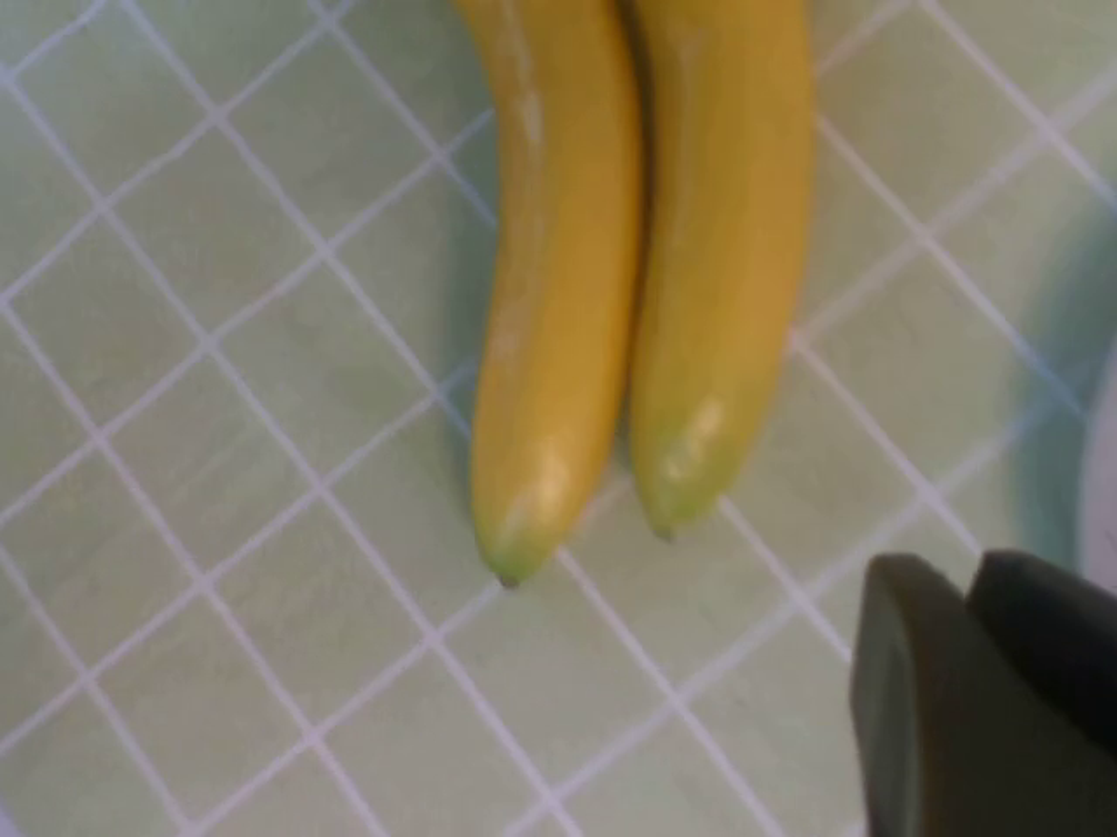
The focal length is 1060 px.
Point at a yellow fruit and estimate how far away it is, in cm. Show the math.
Pixel: (726, 60)
Edges: (648, 266), (801, 266)
Span in pixels = 801 - 648 = 153 px
True span: about 3.5 cm
Distance from the camera = focal length * true span / span in pixels = 1060 * 3.5 / 153 = 24.2 cm
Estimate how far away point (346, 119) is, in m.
0.30
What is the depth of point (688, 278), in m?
0.24
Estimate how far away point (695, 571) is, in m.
0.28
